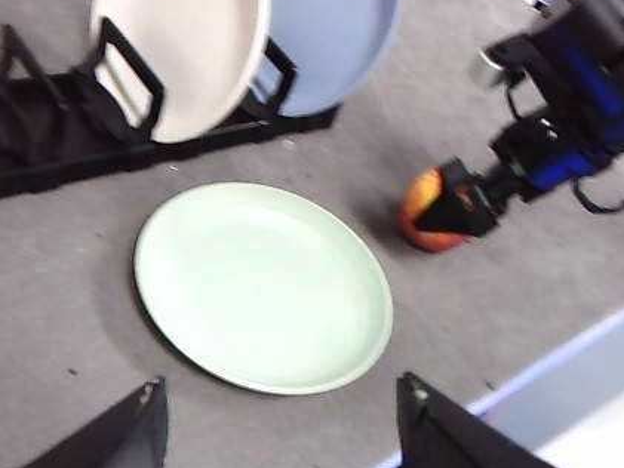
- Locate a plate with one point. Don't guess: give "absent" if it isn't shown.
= (263, 286)
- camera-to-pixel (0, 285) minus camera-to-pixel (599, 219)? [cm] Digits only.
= -30.3
